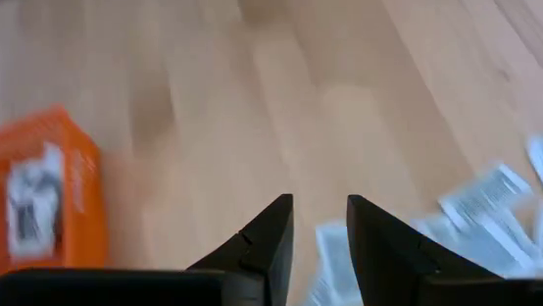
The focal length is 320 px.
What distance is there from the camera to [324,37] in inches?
12.33

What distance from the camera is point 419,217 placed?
23.7 cm

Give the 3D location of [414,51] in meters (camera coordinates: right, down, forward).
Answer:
(0.132, -0.094, 0.287)

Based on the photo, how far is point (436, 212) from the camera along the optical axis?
0.236m

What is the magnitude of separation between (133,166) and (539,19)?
39.7cm

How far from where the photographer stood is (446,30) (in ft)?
0.944

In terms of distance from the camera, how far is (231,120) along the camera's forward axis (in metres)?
0.303

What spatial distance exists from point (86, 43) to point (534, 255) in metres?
0.476

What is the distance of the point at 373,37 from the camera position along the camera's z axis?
0.989ft

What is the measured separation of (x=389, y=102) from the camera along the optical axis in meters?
0.275

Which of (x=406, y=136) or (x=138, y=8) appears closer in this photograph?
(x=406, y=136)

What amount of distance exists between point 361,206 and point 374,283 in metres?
0.024

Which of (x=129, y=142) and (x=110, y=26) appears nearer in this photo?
(x=129, y=142)

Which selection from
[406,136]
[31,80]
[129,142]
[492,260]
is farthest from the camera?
[31,80]

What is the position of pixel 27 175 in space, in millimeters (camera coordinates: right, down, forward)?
(-230, 21, 309)

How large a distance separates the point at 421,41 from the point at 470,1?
65 mm

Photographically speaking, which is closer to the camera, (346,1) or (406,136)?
(406,136)

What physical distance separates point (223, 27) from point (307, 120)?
14.7cm

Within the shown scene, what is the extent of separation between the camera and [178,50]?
347 mm

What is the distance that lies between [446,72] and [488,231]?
141 millimetres

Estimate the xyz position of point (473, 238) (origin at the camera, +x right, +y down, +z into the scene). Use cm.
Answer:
(14.7, 6.2, 22.1)

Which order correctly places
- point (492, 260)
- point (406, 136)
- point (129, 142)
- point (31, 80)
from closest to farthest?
point (492, 260) → point (406, 136) → point (129, 142) → point (31, 80)

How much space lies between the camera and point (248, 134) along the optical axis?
0.963ft
